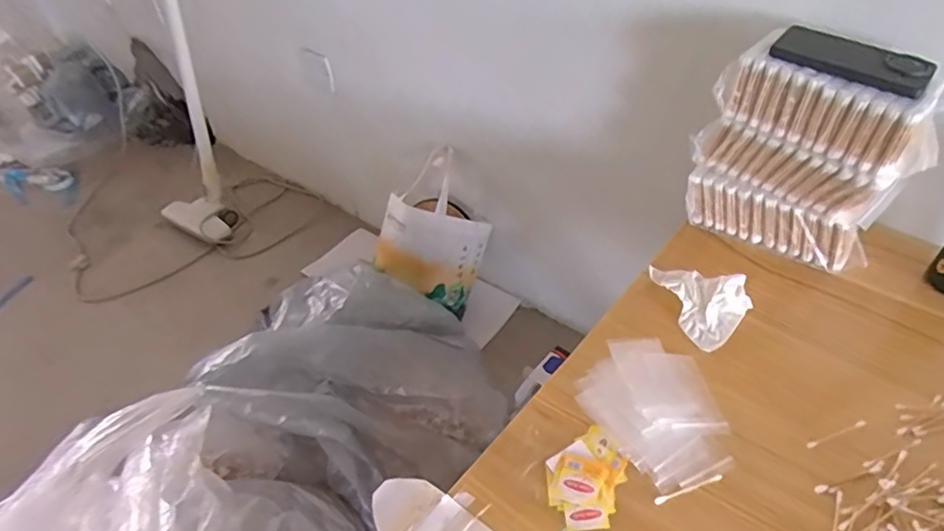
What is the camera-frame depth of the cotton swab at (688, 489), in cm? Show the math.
Edge pixels: (654, 502), (723, 477)
Actual size across the view ~ 7.5 cm
Apparent size = sqrt((723 - 654)**2 + (502 - 477)**2) = 73 px
Focal length ~ 580 px
Depth = focal length * actual size / apparent size = 580 * 7.5 / 73 = 59.6 cm
